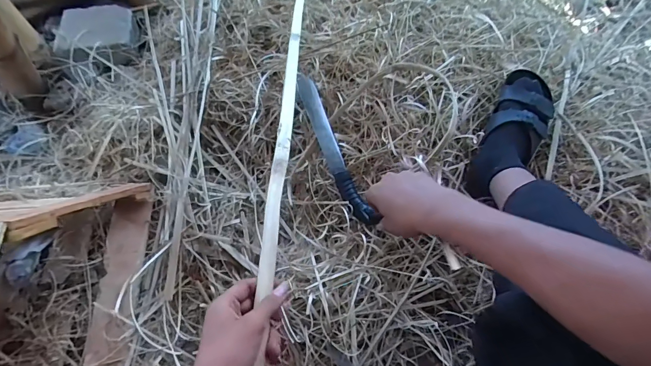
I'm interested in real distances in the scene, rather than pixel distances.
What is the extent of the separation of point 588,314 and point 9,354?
868 mm

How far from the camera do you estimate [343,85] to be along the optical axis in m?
0.82

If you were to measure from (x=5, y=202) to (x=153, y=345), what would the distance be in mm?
395

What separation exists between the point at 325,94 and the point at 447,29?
1.023ft

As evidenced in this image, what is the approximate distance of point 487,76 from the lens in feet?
2.48

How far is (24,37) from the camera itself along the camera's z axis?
94.2 centimetres

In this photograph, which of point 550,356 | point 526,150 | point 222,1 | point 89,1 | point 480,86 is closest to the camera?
point 550,356

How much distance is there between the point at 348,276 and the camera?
65.5 centimetres

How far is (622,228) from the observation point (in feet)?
2.03

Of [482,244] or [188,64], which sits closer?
[482,244]

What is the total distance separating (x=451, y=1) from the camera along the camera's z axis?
84.4 cm

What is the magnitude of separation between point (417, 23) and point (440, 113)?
235 mm

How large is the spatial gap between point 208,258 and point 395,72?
1.797 ft

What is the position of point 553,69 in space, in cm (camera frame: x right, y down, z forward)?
(48.1, -24.0, 76.2)

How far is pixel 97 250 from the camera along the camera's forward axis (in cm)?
73.6

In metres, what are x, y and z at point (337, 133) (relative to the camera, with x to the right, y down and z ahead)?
(0.025, -0.106, 0.769)

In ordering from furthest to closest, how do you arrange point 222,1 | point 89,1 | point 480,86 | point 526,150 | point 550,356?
point 89,1, point 222,1, point 480,86, point 526,150, point 550,356

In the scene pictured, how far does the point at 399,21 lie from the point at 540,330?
2.316 ft

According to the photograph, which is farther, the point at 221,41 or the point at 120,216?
the point at 221,41

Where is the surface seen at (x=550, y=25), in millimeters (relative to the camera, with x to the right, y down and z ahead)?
(522, -365, 838)

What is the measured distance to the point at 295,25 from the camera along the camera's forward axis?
0.78 m

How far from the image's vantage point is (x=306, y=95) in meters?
0.79
